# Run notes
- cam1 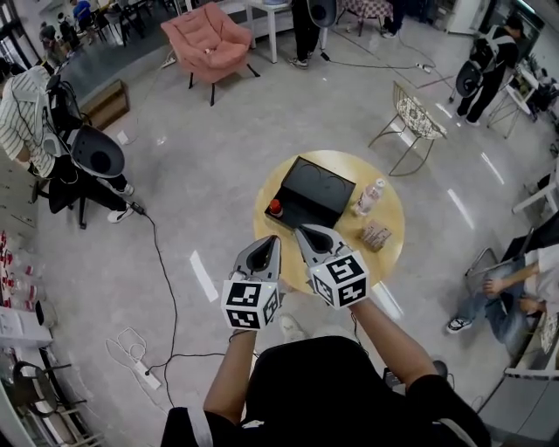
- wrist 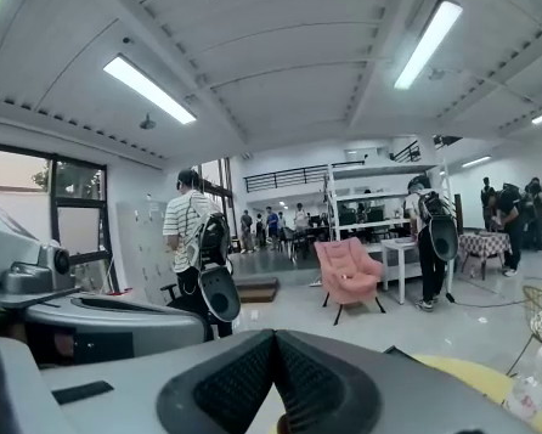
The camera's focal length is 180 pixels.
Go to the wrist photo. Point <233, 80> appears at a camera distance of 1.98m.
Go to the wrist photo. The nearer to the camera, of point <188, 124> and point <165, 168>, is point <188, 124>.
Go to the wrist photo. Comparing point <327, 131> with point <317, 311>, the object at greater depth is point <327, 131>.
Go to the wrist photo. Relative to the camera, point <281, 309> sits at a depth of 2.30m.
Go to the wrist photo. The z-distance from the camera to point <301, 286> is 3.11m.
